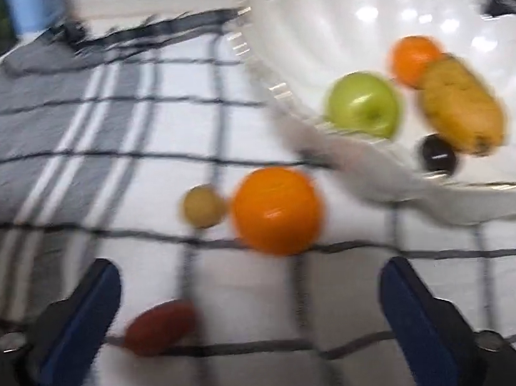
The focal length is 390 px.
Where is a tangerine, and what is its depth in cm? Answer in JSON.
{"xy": [276, 210], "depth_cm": 17.4}
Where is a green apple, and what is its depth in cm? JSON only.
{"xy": [363, 103], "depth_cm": 21.3}
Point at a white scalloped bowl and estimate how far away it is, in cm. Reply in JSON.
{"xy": [314, 32], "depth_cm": 32.1}
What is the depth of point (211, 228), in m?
0.20
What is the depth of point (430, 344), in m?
0.07
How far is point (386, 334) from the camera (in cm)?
15.7
